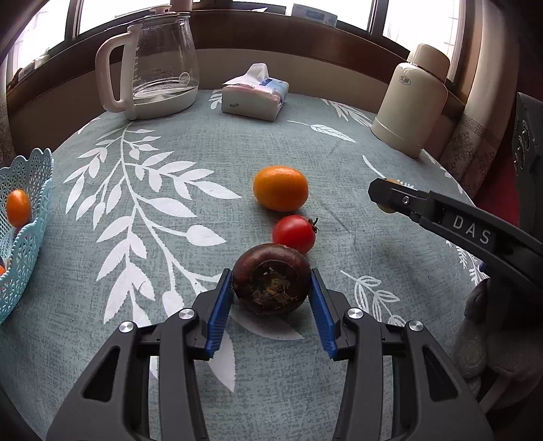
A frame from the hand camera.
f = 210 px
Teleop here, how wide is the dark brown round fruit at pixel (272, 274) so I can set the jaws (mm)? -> The real-world width of the dark brown round fruit at pixel (272, 274) is close to 41 millimeters.
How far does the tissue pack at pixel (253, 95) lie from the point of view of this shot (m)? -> In camera coordinates, the tissue pack at pixel (253, 95) has a depth of 0.273 meters.
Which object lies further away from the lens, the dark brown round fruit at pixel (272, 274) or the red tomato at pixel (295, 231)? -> Of the dark brown round fruit at pixel (272, 274) and the red tomato at pixel (295, 231), the one farther from the camera is the red tomato.
